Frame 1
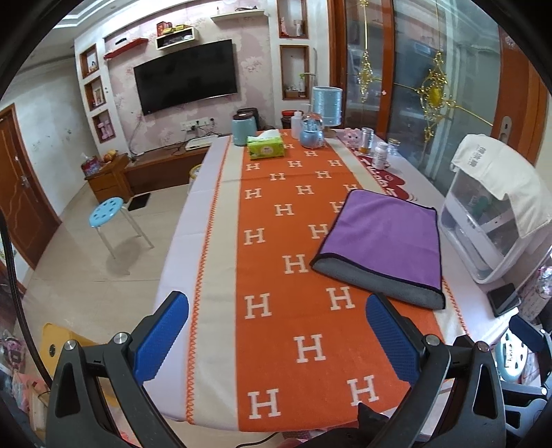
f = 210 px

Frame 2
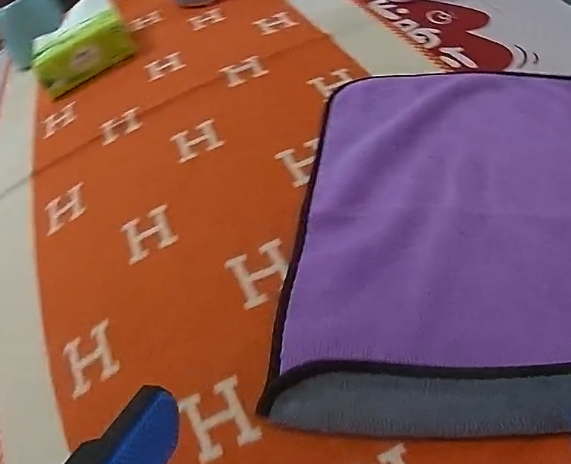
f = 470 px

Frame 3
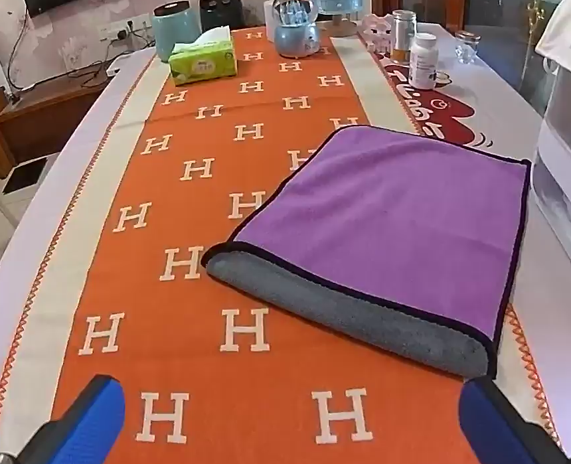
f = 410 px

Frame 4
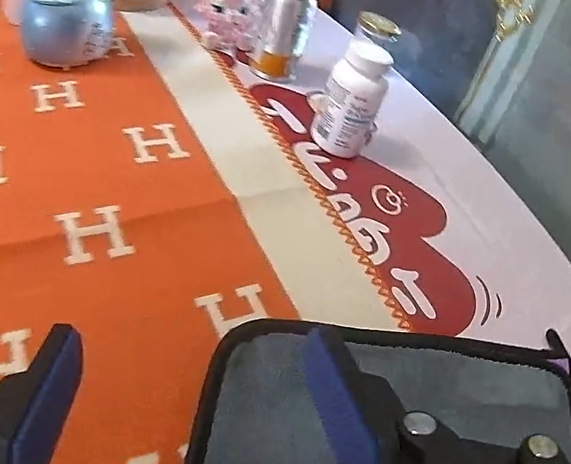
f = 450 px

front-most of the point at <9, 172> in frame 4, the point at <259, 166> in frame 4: The point at <9, 172> in frame 4.
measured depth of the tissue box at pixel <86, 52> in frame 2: 55.9 cm.
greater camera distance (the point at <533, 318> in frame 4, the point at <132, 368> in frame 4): The point at <533, 318> in frame 4.
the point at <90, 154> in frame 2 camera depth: 48.2 cm.
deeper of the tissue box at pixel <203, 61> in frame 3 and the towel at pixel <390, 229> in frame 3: The tissue box.
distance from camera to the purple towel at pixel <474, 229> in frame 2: 32.2 cm.
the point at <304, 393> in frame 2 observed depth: 26.6 cm.
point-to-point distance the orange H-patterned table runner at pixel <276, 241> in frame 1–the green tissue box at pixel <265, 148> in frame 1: 43.5 cm.
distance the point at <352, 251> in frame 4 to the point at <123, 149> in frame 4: 19.8 cm.
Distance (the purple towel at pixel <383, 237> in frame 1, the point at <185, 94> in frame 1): 229.6 cm.
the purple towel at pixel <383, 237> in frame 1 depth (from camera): 45.2 cm.
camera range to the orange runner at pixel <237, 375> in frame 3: 33.2 cm.
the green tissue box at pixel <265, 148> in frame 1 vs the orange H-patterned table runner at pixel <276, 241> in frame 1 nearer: The orange H-patterned table runner.
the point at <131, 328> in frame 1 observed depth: 102.1 cm.
